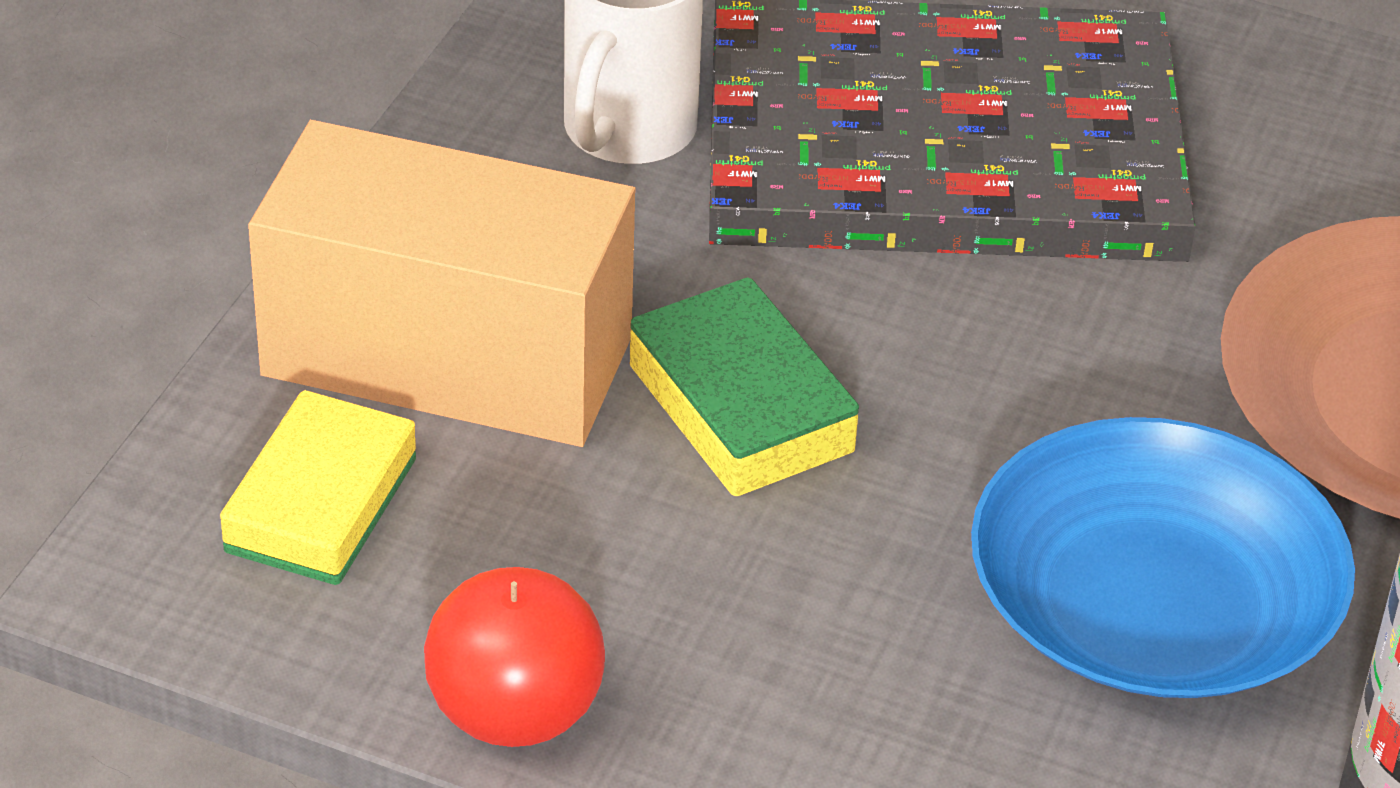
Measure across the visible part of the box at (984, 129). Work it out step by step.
True span ≈ 24.7 cm
Edge pixels: (712, 119), (1182, 137)
Apparent span = √((1182 − 712)² + (137 − 119)²) = 470 px
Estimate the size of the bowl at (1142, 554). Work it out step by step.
True span ≈ 17.4 cm
Edge pixels: (972, 526), (1353, 589)
Apparent span = √((1353 − 972)² + (589 − 526)²) = 386 px
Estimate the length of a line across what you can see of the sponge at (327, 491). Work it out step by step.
True span ≈ 6.4 cm
Edge pixels: (261, 451), (377, 522)
Apparent span = √((377 − 261)² + (522 − 451)²) = 136 px
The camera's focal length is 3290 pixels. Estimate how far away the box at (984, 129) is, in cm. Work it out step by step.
Depth = focal length × true span / apparent span = 3290 × 24.7 / 470 = 172.9 cm
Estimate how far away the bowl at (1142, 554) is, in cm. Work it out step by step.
Depth = focal length × true span / apparent span = 3290 × 17.4 / 386 = 148.3 cm
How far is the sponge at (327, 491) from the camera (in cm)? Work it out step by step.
Depth = focal length × true span / apparent span = 3290 × 6.4 / 136 = 154.8 cm
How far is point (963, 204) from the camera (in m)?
1.687
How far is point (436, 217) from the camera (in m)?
1.553
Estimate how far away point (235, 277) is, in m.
2.686
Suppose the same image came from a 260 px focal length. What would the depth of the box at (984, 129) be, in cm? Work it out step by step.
Depth = focal length × true span / apparent span = 260 × 24.7 / 470 = 13.7 cm
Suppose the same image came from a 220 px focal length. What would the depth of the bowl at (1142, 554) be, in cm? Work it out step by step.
Depth = focal length × true span / apparent span = 220 × 17.4 / 386 = 9.9 cm
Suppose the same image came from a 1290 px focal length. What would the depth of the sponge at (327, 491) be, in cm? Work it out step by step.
Depth = focal length × true span / apparent span = 1290 × 6.4 / 136 = 60.7 cm
